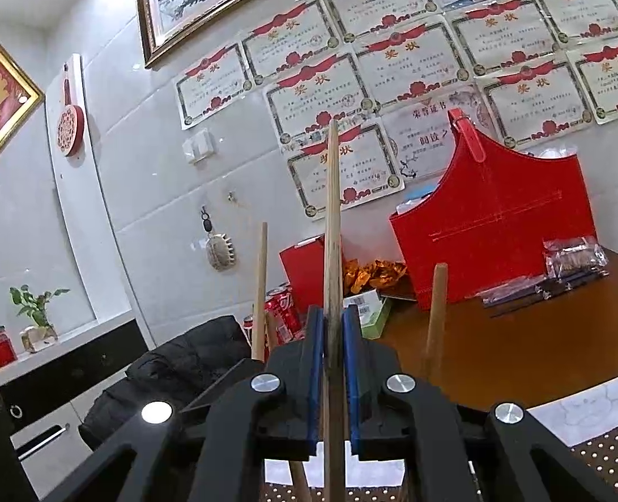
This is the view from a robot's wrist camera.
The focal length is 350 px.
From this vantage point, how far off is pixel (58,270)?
Its depth is about 126.3 cm.

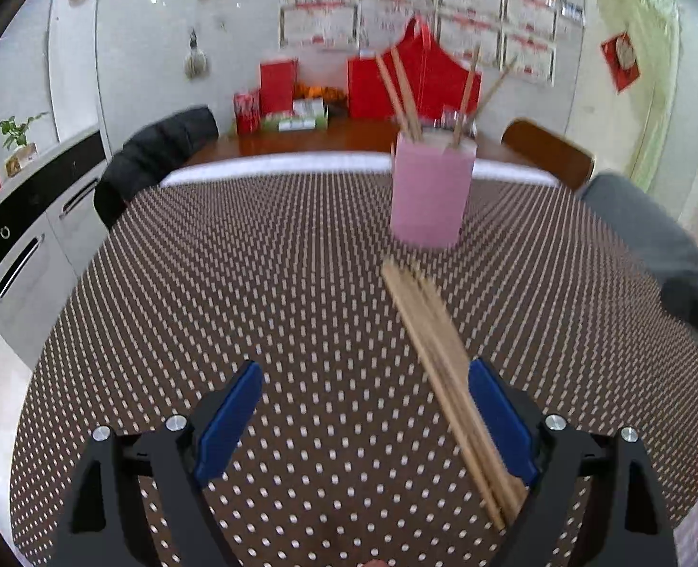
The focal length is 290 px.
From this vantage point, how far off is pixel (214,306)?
Its depth is about 24.5 cm.

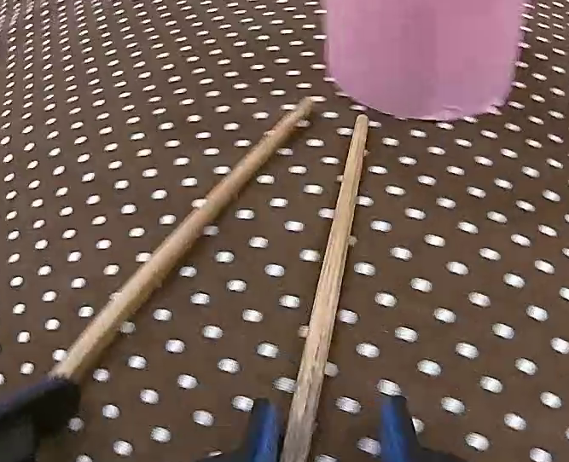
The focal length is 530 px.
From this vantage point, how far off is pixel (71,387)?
Its depth is about 13.1 cm.

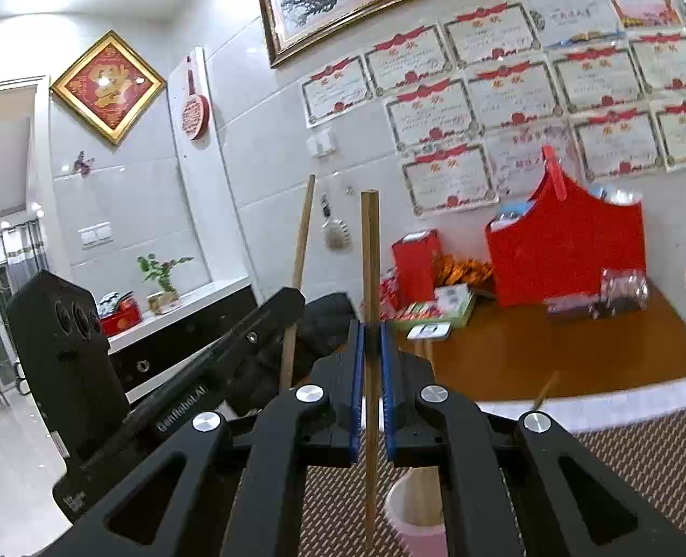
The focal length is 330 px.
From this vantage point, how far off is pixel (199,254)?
Its depth is about 161.9 cm.

